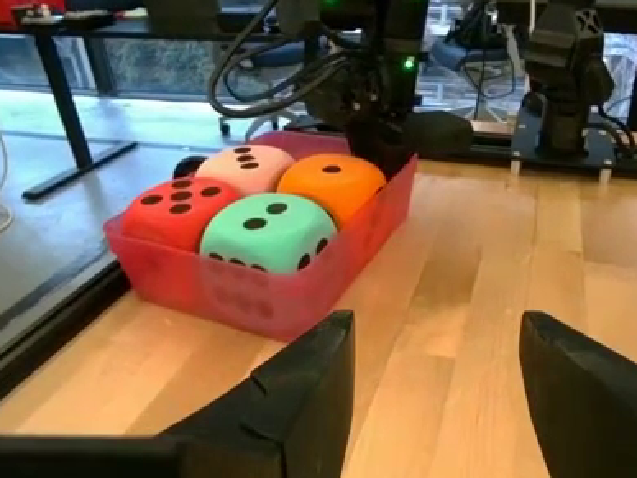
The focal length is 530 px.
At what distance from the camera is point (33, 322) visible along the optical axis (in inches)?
16.37

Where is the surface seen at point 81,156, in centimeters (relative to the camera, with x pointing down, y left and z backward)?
(-41.7, 119.0, -286.2)

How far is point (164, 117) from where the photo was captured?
3458 millimetres

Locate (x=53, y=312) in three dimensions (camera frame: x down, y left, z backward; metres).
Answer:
(0.056, 0.199, -0.429)

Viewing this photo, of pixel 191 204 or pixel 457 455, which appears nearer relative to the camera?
pixel 457 455

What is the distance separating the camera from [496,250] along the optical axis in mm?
486

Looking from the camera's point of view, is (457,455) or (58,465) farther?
(457,455)

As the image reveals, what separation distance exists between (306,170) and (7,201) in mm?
2584

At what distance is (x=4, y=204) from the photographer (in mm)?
2603

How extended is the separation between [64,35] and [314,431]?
245.7 cm

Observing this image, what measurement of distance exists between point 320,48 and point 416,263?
0.207 m

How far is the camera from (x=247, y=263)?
379 mm

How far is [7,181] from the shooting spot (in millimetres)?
2814

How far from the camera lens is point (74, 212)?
97.91 inches

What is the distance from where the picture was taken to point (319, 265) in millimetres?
389

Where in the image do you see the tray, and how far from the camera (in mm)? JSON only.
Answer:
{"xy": [233, 288], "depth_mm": 392}

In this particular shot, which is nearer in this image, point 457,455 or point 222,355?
point 457,455

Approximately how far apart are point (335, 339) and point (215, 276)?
31.7 cm
